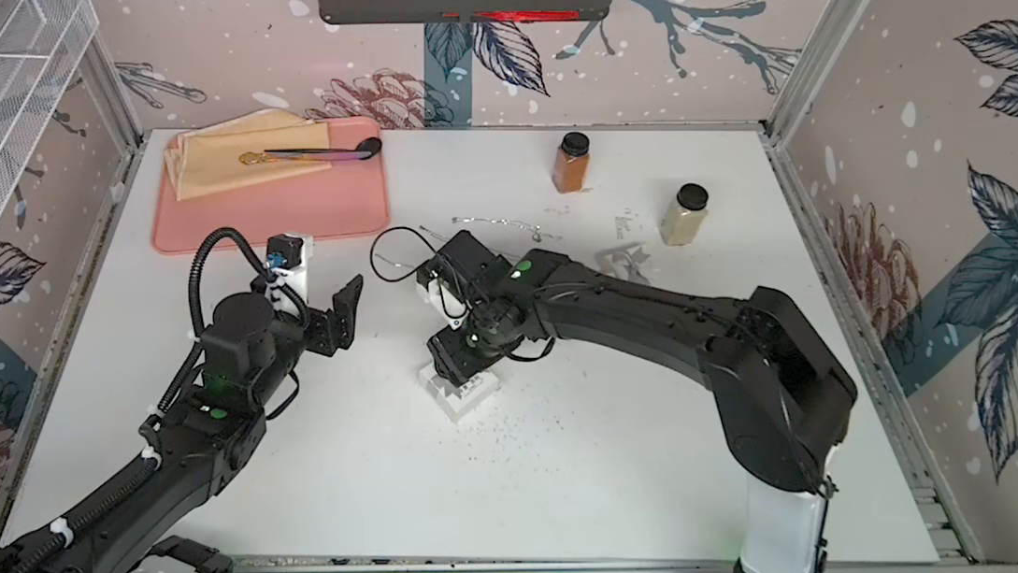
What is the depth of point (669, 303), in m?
0.566
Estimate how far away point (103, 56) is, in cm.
112.5
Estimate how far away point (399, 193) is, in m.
1.138
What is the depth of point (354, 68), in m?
1.177
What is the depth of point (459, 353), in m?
0.803
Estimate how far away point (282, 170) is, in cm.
116.7
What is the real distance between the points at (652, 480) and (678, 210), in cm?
38.1
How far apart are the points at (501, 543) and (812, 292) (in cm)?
60.1
